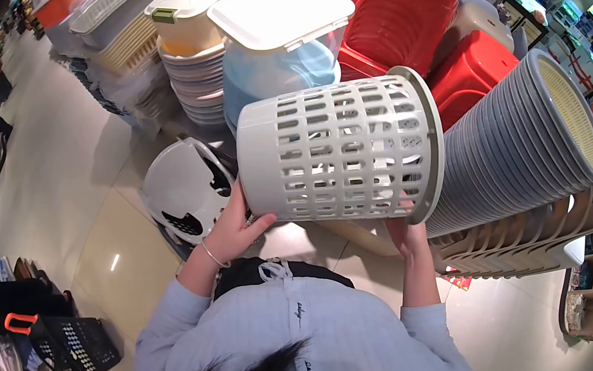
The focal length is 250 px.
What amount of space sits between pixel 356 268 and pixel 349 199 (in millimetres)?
1146

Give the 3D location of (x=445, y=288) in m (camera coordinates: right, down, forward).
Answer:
(0.971, 0.694, 1.330)

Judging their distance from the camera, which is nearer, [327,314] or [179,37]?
[327,314]

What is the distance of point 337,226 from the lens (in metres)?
1.399

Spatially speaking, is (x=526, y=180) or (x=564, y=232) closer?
(x=526, y=180)

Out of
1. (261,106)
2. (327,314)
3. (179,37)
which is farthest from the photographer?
(179,37)

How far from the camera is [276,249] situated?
1337 mm

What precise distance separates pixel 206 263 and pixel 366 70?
70.0 cm

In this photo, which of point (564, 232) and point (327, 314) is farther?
point (564, 232)

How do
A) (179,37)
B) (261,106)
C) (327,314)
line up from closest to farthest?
1. (327,314)
2. (261,106)
3. (179,37)

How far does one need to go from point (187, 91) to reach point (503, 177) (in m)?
0.981

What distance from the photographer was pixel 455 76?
0.558 metres

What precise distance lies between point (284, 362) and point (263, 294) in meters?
0.109

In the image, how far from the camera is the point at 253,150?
0.964 feet

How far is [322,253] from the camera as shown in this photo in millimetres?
1364

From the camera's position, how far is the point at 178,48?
0.649 metres

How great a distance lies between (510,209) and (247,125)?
525 mm

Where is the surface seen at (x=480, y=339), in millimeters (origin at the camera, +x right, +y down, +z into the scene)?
(1381, 1220, 1239)

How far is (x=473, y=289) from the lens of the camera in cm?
129.5

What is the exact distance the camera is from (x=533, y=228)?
15.97 inches

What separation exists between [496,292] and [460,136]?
5.521 ft

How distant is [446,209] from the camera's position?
54.3 centimetres

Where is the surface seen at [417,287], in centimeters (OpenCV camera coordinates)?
(20.7, 18.1, 37.0)
